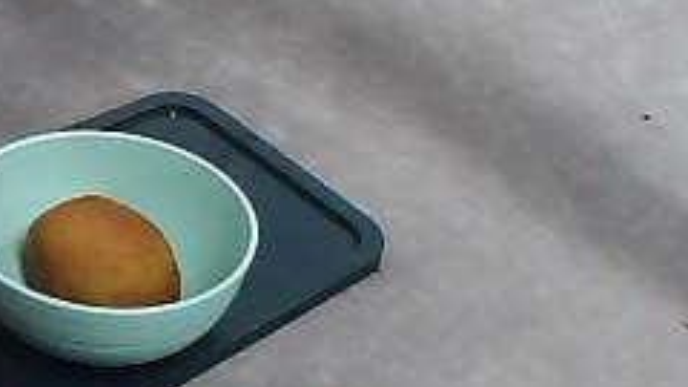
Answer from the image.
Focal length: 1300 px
For my lab report, what is the width of the yellowish fruit?
=> ~0.061 meters
So how far away from us is the yellowish fruit in this picture?
=> ~0.543 meters
